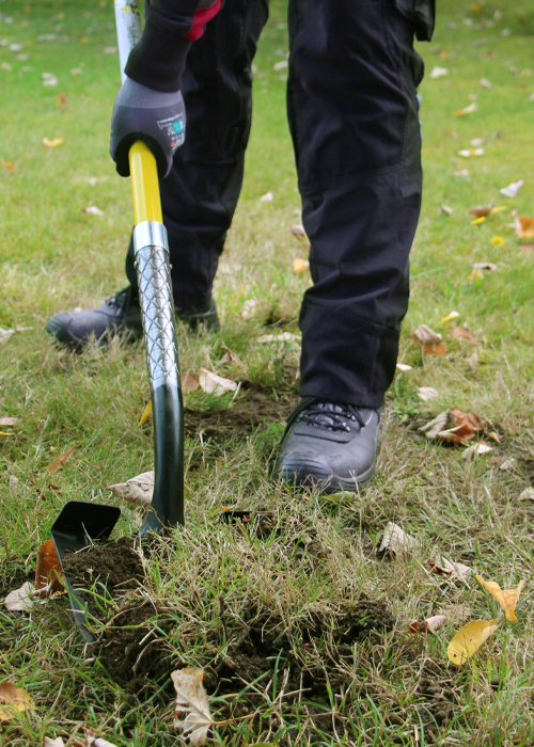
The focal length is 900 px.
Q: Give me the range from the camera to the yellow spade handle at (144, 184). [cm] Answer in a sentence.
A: From the lens, the yellow spade handle at (144, 184) is about 124.6 centimeters away.
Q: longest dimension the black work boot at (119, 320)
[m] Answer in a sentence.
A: Based on the photo, the length of the black work boot at (119, 320) is estimated at 0.310 meters.
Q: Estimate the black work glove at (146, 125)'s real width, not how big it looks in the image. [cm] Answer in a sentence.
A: The black work glove at (146, 125) measures 10.2 centimeters across.
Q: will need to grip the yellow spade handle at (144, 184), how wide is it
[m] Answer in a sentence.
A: The breadth of the yellow spade handle at (144, 184) is about 0.037 meters.
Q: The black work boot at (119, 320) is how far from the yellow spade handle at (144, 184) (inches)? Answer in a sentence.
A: The yellow spade handle at (144, 184) and the black work boot at (119, 320) are 18.8 inches apart.
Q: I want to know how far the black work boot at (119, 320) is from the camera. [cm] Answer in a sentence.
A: Relative to the camera, the black work boot at (119, 320) sits at a depth of 168.2 centimeters.
